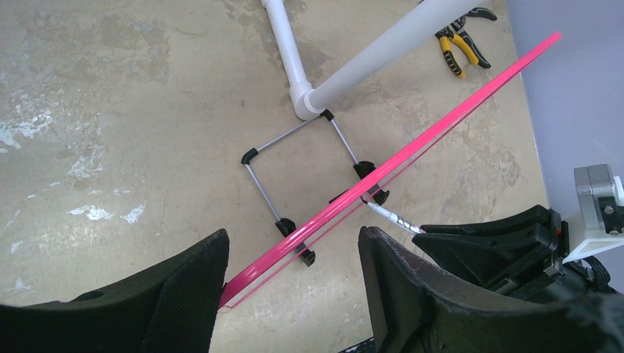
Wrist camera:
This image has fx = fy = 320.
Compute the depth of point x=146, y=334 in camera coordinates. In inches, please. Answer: 2.9
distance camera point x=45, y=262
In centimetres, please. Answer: 32.4
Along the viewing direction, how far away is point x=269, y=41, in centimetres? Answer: 45.4
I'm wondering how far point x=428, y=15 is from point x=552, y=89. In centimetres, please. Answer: 64.6
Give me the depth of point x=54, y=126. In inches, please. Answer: 13.3
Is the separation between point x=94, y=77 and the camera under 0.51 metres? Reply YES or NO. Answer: YES
